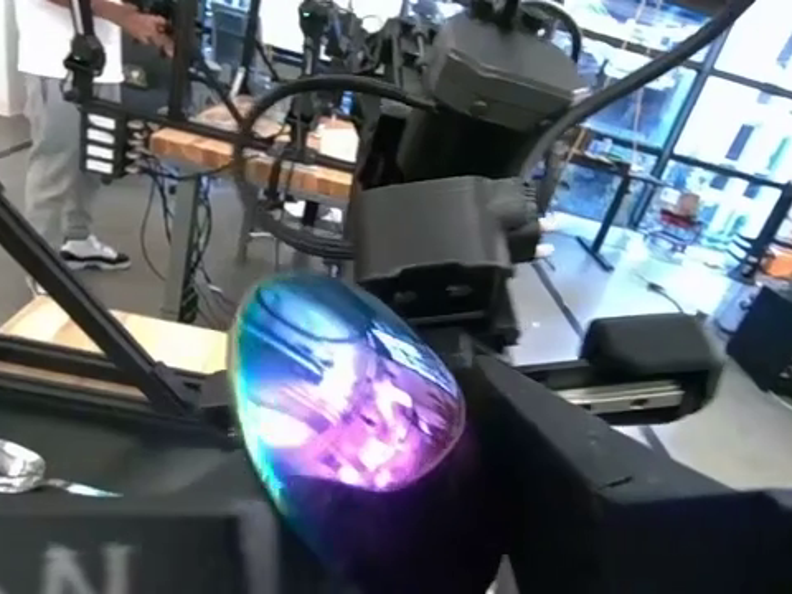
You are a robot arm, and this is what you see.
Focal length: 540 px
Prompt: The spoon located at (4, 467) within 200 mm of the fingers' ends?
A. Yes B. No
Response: B

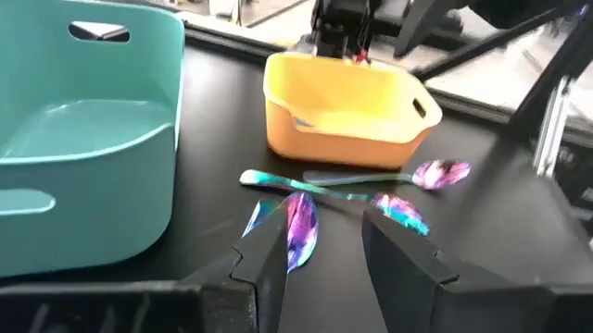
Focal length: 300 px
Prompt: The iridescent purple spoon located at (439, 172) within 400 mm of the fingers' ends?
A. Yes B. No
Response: A

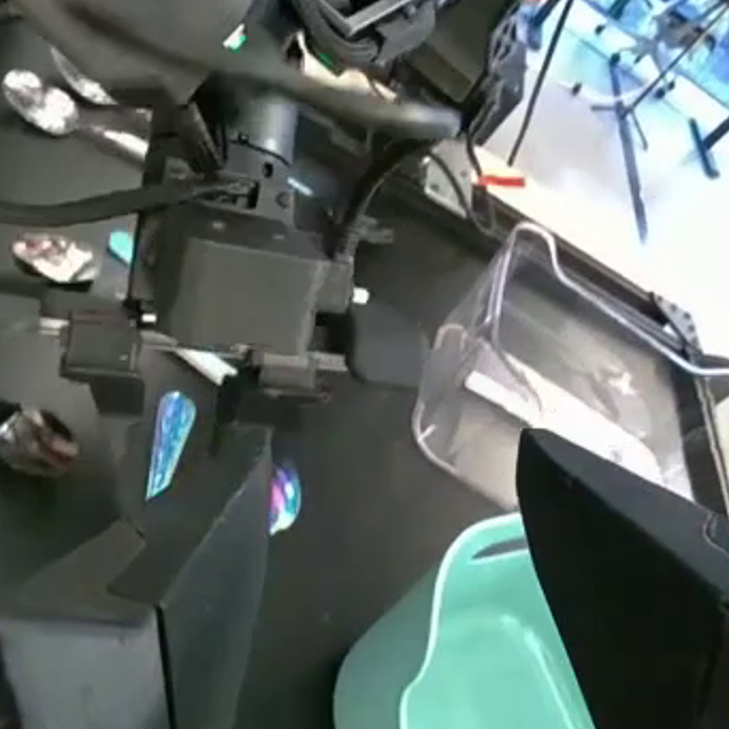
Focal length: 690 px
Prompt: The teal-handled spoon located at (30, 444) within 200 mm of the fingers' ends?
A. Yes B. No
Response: B

